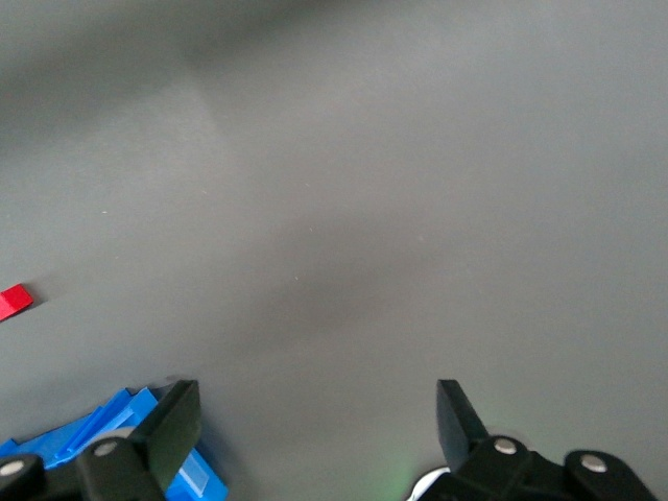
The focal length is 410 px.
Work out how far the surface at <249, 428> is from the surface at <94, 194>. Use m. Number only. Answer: 0.458
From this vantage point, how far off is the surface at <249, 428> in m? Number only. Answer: 0.708
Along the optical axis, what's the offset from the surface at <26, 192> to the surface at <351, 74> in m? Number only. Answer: -0.075
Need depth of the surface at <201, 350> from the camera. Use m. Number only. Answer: 0.655
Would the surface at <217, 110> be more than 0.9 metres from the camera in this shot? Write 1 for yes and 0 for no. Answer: 0
